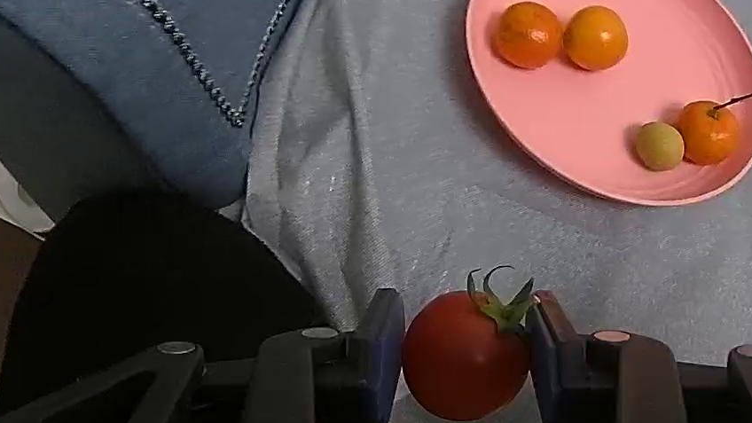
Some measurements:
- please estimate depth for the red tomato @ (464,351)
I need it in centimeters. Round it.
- 14 centimeters
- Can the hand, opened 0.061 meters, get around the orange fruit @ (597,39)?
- yes
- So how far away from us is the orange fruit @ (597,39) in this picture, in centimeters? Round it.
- 38 centimeters
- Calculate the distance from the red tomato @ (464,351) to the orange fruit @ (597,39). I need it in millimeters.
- 275 millimeters
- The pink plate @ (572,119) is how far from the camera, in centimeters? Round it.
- 38 centimeters
